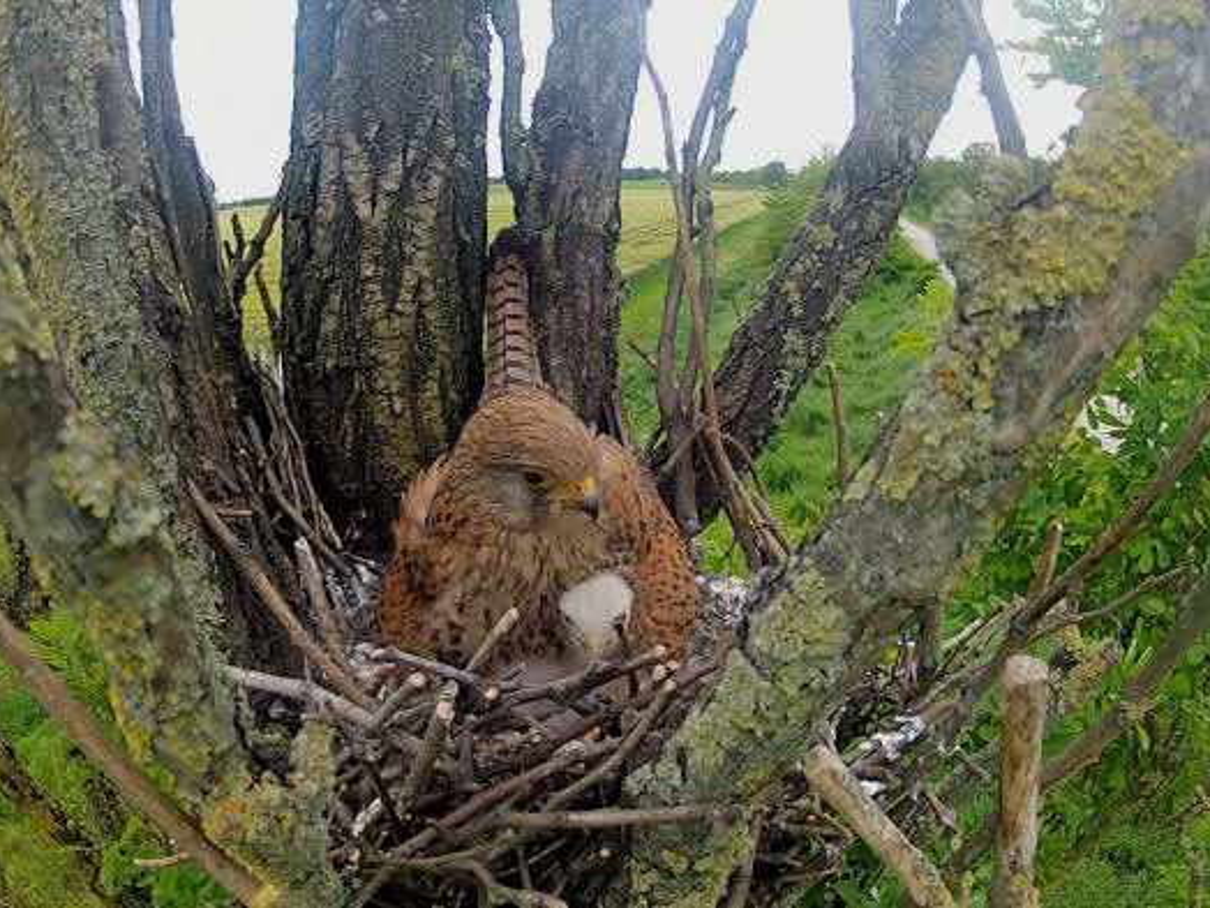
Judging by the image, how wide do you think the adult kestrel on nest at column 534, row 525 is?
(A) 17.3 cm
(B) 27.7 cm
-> (A) 17.3 cm
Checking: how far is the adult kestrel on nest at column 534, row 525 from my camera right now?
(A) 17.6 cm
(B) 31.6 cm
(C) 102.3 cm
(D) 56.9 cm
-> (C) 102.3 cm
